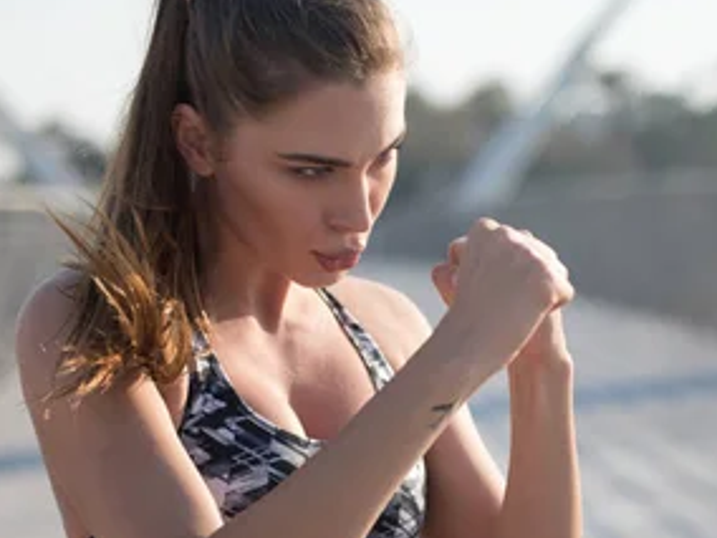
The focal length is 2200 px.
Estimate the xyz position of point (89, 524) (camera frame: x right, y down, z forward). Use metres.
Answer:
(-0.23, 0.22, 1.91)

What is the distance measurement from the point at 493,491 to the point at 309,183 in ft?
1.44

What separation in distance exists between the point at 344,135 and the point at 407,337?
1.52 feet

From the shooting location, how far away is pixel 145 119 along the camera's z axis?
2.06 metres

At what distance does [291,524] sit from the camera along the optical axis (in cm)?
177

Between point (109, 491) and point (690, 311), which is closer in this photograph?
point (109, 491)

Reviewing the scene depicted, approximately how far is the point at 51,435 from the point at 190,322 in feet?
0.59

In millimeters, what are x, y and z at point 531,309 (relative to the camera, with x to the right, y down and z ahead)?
(143, 33, 1820)

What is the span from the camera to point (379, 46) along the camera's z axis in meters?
1.95

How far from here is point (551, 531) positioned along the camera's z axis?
2132mm

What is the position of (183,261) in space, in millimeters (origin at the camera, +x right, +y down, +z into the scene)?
(-163, -7, 2051)

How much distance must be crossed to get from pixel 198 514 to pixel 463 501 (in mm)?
446

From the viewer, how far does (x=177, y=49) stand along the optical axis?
6.73ft

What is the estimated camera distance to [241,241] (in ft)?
6.79

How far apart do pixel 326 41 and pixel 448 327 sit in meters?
0.29

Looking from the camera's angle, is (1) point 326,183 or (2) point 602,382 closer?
(1) point 326,183

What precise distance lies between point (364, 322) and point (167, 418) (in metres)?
0.43

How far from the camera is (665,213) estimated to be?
20454mm

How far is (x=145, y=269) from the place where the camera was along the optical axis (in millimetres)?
1958

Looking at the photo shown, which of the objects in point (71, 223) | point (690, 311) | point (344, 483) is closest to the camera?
point (344, 483)

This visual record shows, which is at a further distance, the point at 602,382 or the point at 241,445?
the point at 602,382

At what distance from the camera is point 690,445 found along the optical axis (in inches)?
416

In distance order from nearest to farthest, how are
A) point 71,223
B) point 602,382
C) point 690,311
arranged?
point 71,223
point 602,382
point 690,311
